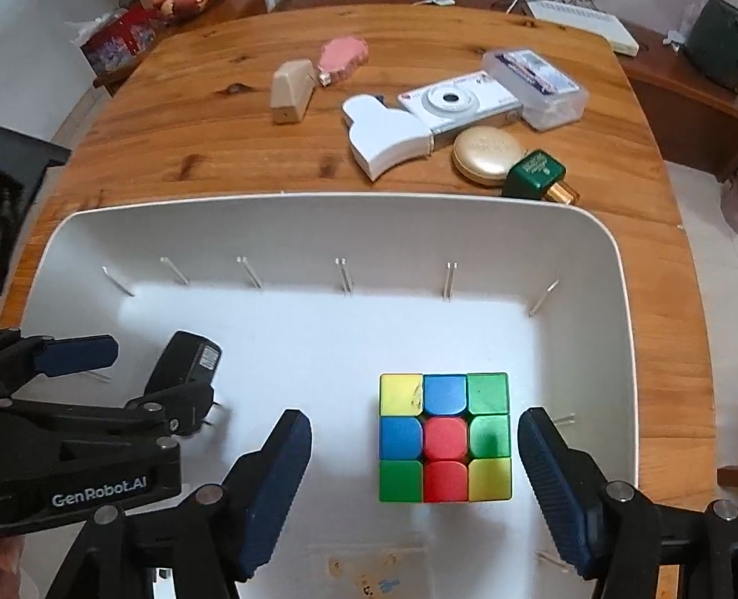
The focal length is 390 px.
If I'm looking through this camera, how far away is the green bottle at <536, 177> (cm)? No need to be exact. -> 21
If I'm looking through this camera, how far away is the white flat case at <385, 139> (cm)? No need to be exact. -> 25
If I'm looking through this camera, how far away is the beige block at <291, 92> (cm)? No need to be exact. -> 28
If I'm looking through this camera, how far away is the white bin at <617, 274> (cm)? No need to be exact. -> 13
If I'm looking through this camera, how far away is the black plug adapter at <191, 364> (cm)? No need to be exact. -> 20
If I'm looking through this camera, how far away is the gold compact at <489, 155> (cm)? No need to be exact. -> 24
